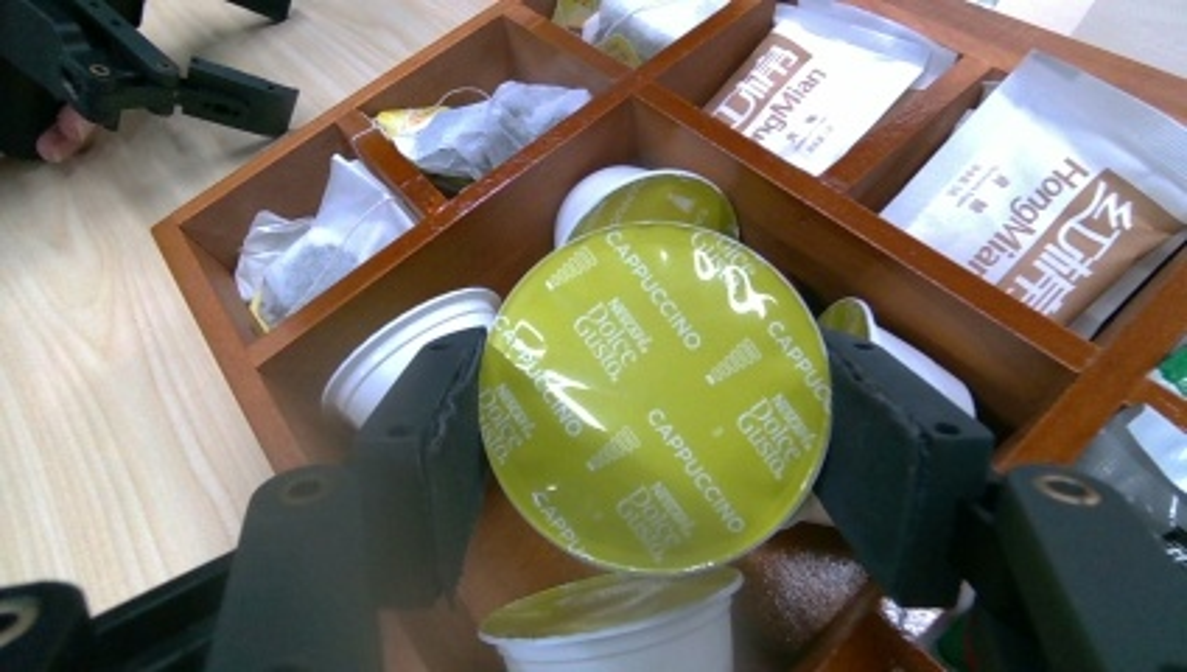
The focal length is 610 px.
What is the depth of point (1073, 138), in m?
0.138
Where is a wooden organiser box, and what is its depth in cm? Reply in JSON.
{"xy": [1054, 382], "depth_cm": 11.3}
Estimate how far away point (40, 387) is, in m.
0.221
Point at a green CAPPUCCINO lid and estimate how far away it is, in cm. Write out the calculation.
Location: (656, 413)
Edge pixels: (480, 399), (827, 399)
Apparent span = 827 - 480 = 347 px
Physical span ≈ 4.8 cm
Depth = focal length · physical span / apparent span = 610 · 4.8 / 347 = 8.4 cm
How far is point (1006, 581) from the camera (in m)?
0.063
